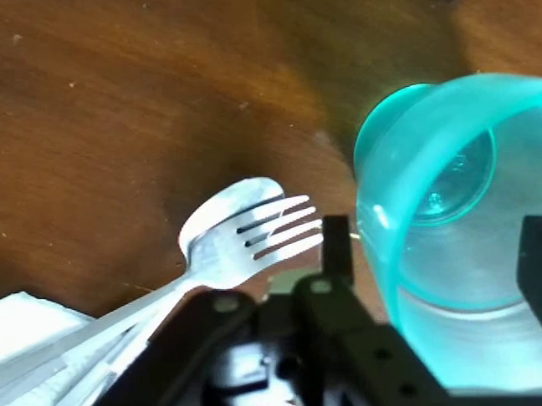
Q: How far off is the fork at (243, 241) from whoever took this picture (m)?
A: 0.271 metres.
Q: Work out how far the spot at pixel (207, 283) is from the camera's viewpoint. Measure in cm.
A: 27.4 centimetres.
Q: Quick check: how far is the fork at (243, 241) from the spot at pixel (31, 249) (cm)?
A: 9.2 centimetres.
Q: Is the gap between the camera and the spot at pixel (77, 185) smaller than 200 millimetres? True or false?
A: False.
